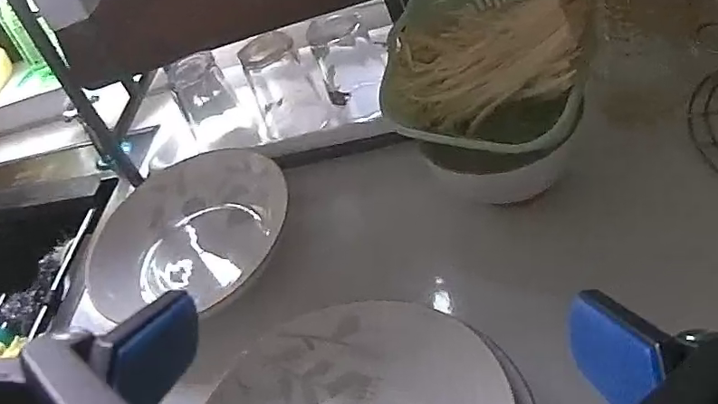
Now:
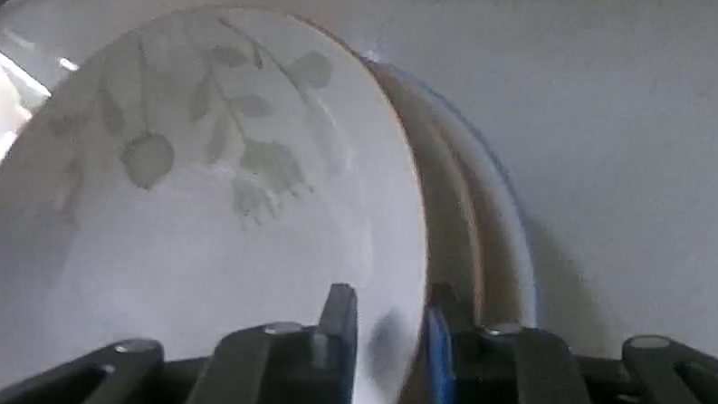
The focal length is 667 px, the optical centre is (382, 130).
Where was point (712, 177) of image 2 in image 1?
out of view
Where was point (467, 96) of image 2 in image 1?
[520, 356]
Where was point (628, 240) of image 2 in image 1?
out of view
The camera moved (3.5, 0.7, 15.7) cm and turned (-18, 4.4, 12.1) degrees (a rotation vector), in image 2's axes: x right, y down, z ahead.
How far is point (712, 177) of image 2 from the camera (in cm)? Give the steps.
In image 1: out of view, so can't triangulate
Depth by eye: about 18.8 cm
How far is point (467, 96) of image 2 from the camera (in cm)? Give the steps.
In image 1: (520, 356)
Lens distortion: too large to triangulate
Depth by eye: about 23.6 cm
